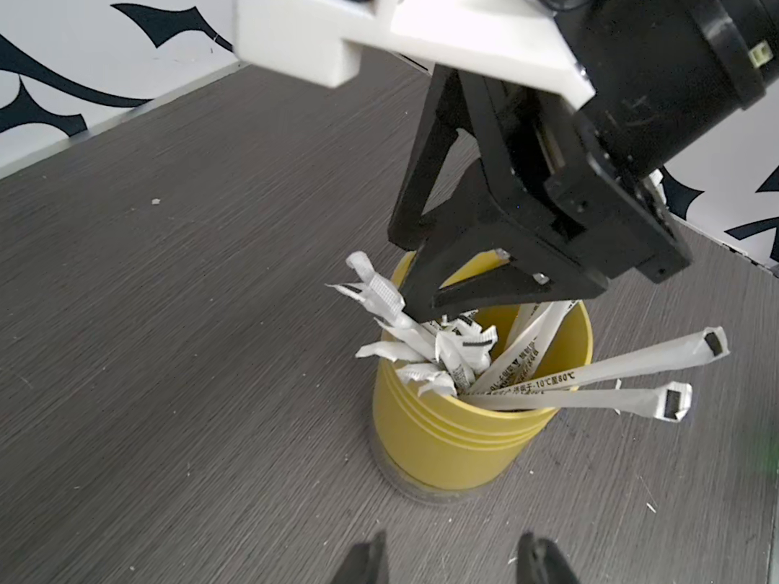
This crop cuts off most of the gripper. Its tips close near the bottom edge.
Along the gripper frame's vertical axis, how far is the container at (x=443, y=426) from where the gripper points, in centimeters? down: 8.1cm
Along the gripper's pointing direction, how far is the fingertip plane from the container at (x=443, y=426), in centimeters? roughly 13.1cm
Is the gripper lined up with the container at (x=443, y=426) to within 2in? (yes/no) no
